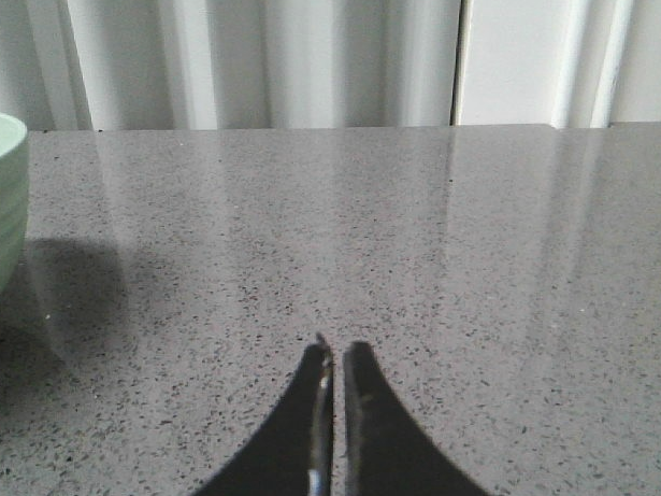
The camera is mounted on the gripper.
**What's the range from the camera to the spot at pixel (x=126, y=416)?
[1] 7.9 centimetres
[2] 21.8 centimetres
[3] 36.2 centimetres
[4] 13.1 centimetres**
2

**Of the spot at pixel (x=413, y=115) and the spot at pixel (x=65, y=292), is the latter farther from the camera?
[1] Yes
[2] No**
2

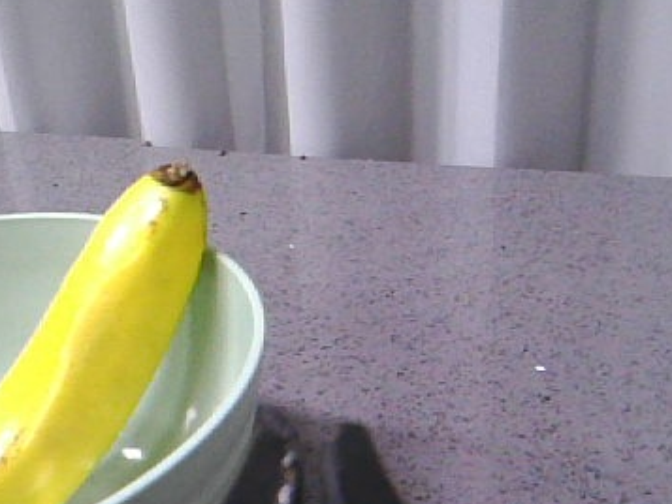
**What's the range from the camera to the spot at pixel (x=189, y=93)?
[1] 70.0 centimetres
[2] 43.7 centimetres
[3] 27.3 centimetres**
1

**Of the spot at pixel (x=16, y=230) and the spot at pixel (x=256, y=333), is the latter farther from the camera?
[1] Yes
[2] No**
2

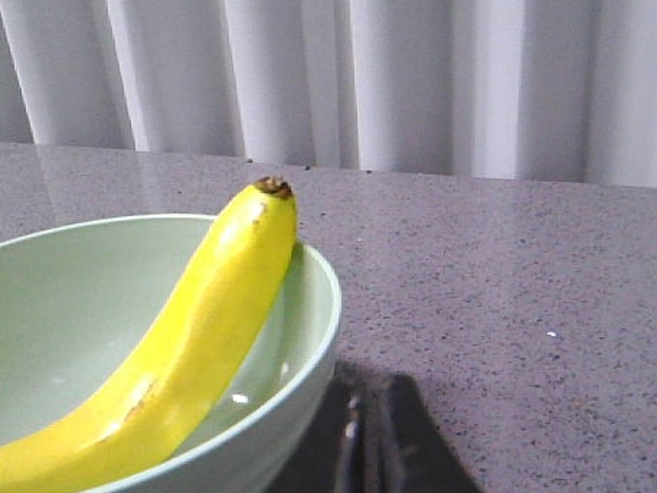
**What's the range from the camera to the spot at pixel (x=59, y=211)?
[1] 94.0 centimetres
[2] 29.0 centimetres
[3] 42.9 centimetres
[4] 63.5 centimetres**
4

**Of the spot at pixel (x=33, y=185) and the spot at pixel (x=502, y=196), is the latter farther from the camera?
[1] No
[2] Yes**
1

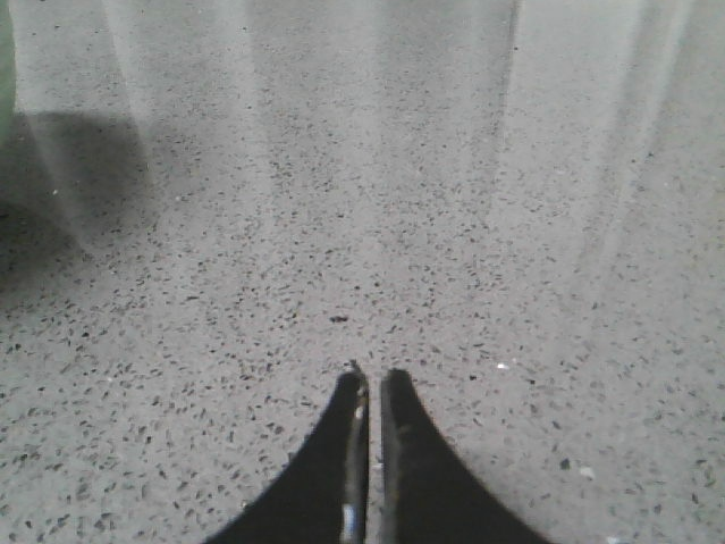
**What's the range from the camera to the spot at pixel (x=693, y=239)?
[1] 22.5 centimetres
[2] 13.1 centimetres**
1

**Of the spot at pixel (x=588, y=89) and the spot at pixel (x=587, y=505), is the latter farther from the camera?
[1] Yes
[2] No**
2

